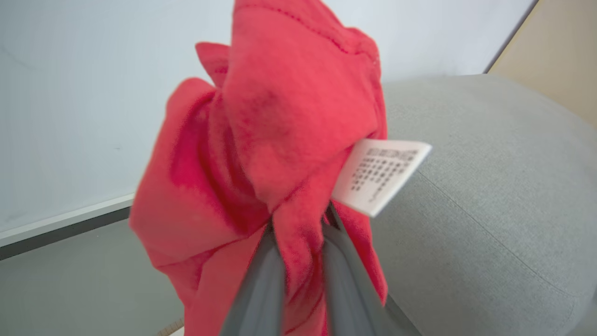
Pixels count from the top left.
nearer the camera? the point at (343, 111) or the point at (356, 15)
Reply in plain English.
It looks like the point at (343, 111) is nearer.

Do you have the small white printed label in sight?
Yes

